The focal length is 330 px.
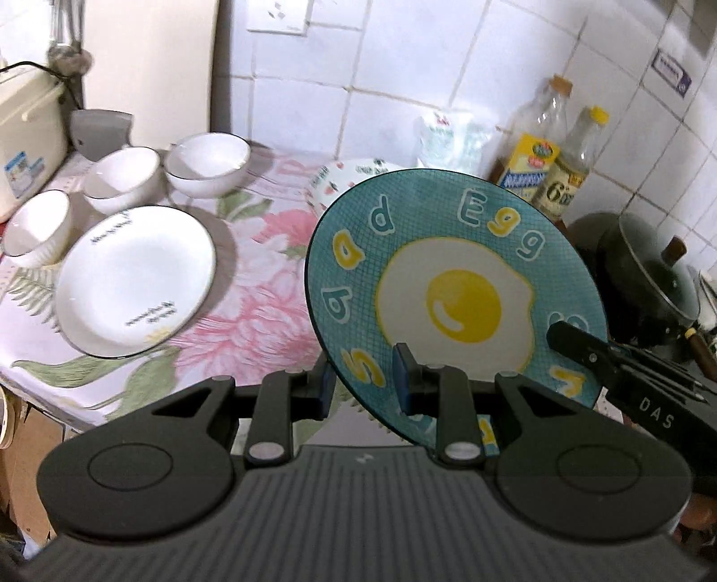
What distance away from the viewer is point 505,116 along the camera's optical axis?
1.473ft

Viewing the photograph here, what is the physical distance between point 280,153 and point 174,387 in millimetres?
396

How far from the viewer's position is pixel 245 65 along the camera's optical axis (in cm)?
40.4

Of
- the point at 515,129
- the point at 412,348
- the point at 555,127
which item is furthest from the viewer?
the point at 515,129

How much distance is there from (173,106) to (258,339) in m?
0.376

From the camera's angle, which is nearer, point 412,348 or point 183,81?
point 412,348

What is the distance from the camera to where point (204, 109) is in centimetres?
40.7

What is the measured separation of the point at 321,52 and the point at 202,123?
203 millimetres

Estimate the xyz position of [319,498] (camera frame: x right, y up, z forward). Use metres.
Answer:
(-0.007, -0.038, 0.047)

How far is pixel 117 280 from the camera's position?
30.9 centimetres

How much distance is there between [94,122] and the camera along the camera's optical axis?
386 millimetres

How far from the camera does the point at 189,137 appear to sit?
0.403 m

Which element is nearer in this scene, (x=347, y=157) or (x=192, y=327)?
(x=192, y=327)

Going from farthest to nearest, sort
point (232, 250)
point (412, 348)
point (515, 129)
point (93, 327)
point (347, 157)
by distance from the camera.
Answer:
point (347, 157) → point (515, 129) → point (232, 250) → point (93, 327) → point (412, 348)

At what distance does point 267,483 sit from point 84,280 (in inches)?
14.82

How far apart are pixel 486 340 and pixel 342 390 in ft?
0.512

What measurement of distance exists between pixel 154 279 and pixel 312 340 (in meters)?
0.192

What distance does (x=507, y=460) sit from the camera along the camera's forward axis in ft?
0.177

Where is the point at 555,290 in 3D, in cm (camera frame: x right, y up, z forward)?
(13.6, -1.0, 20.7)

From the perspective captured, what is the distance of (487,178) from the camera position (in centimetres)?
52.6

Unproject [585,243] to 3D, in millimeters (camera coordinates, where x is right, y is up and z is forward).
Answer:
(479, 70, 599)

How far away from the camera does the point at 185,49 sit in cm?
33.9

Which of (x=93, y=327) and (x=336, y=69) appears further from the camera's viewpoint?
(x=336, y=69)
